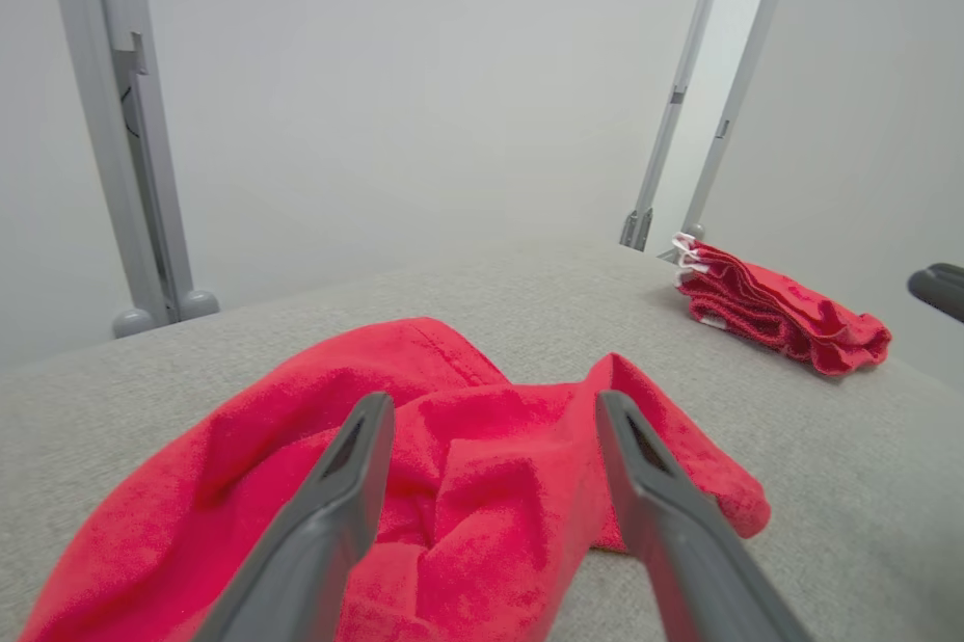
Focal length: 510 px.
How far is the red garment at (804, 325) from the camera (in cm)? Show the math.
Physical size ≈ 17.6 cm
Endpoints: (679, 272), (884, 359)
Size in the image = √((884 − 679)² + (359 − 272)²) = 223 px
Depth = focal length × physical size / size in the image = 510 × 17.6 / 223 = 40.3 cm
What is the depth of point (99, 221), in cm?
48.4
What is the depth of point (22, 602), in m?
0.155
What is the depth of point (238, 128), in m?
0.540
